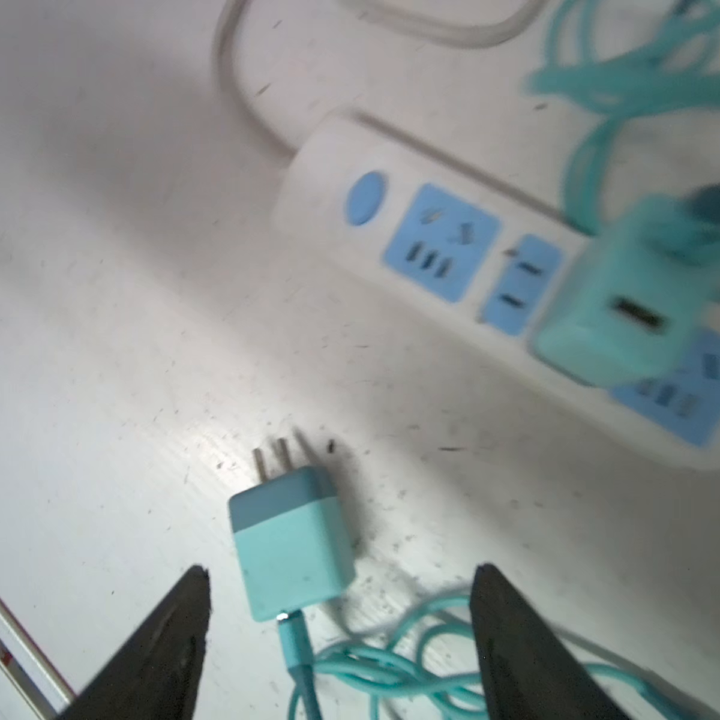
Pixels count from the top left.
Prompt: Which direction should the plug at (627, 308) be nudged, left or right, to bring it sideways toward the power strip in the picture?
Response: left

Prompt: When packing items in order from the camera's right side to its left side, would the gripper be packed before the plug?
Response: no

